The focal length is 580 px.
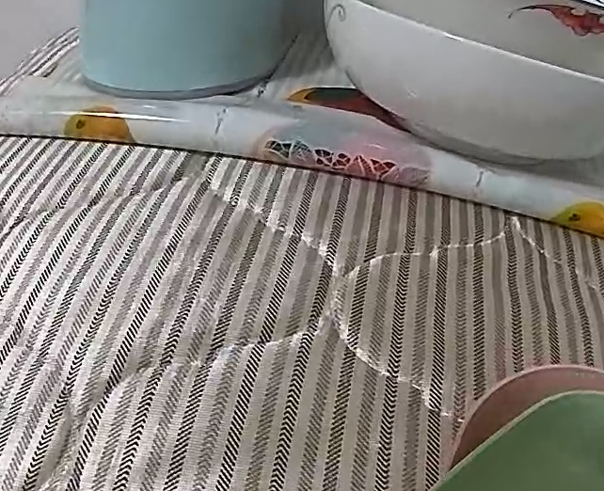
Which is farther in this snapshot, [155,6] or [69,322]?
[155,6]

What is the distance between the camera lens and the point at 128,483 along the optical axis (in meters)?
0.159

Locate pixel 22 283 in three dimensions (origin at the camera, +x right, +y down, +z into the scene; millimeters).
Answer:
(-113, 9, 215)

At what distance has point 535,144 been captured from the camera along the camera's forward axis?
0.828 feet

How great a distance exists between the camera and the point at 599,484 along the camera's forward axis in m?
0.141

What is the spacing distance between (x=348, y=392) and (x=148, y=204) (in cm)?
12.6

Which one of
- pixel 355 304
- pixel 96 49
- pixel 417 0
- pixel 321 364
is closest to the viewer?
pixel 321 364

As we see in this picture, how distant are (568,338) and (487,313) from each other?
0.035 metres

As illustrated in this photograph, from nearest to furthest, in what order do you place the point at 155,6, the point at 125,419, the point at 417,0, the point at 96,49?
the point at 125,419 → the point at 417,0 → the point at 155,6 → the point at 96,49

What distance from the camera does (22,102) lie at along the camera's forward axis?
28.9cm

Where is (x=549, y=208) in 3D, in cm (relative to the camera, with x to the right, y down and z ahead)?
(11.6, -2.2, 25.9)

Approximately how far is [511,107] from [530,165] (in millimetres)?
45

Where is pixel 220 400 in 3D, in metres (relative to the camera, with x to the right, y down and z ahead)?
(-0.027, 0.049, 0.183)

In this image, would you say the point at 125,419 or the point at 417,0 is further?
the point at 417,0

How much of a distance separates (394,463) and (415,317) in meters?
0.063

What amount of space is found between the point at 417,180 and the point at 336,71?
0.445ft

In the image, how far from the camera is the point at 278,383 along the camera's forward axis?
0.189 metres

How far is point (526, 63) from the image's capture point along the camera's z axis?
0.217 m

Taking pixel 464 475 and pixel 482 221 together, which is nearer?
pixel 464 475

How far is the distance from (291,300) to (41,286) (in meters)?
0.100

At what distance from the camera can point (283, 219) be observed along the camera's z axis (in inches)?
9.90

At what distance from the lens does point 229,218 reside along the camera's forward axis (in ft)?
0.817

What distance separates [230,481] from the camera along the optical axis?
0.530 feet
